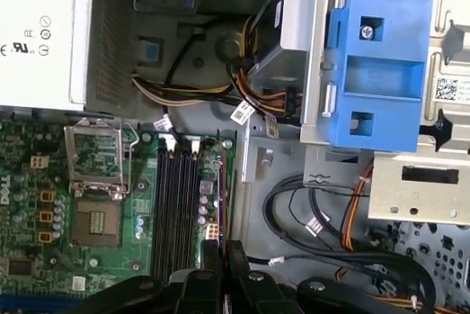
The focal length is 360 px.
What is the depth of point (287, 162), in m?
0.334
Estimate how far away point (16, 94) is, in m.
0.171
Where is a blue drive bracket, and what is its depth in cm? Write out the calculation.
Location: (379, 33)
Edge pixels: (330, 54), (425, 64)
Apparent span = √((425 - 330)² + (64 - 54)²) = 96 px
Physical span ≈ 4.3 cm
Distance from the camera = focal length · physical span / apparent span = 360 · 4.3 / 96 = 16.1 cm
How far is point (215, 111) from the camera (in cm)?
32.6
